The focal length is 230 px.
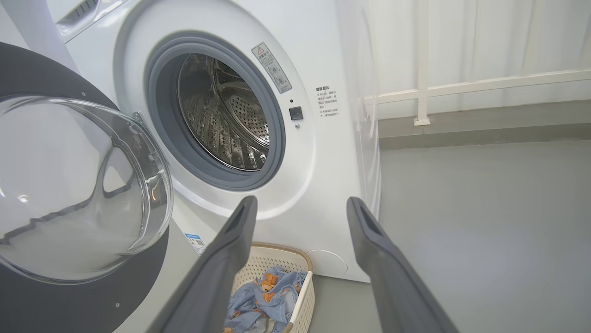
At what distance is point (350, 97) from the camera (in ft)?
1.128

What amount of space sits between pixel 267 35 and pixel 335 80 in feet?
0.405

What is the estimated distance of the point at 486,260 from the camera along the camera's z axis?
0.554 m

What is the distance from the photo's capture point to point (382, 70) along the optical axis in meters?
1.086

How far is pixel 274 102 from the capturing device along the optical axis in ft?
1.309

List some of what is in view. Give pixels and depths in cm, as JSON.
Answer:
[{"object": "basket", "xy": [272, 259], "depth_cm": 62.0}, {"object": "drum", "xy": [226, 125], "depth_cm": 79.6}]

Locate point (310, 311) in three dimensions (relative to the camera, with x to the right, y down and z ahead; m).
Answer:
(0.036, 0.288, 0.516)

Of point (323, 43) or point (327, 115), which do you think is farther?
point (327, 115)

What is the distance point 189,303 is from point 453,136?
47.85 inches

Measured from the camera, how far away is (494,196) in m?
0.718

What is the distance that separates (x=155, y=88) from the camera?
47.5cm

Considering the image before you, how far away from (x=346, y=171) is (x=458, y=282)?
0.411 m

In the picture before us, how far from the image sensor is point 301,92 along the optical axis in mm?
367

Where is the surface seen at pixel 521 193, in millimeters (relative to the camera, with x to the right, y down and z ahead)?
(723, 29, 696)

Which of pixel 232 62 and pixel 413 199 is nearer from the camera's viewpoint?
pixel 232 62

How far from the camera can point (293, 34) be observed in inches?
12.30

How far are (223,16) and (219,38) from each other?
0.118 ft

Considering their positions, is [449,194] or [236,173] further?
[449,194]
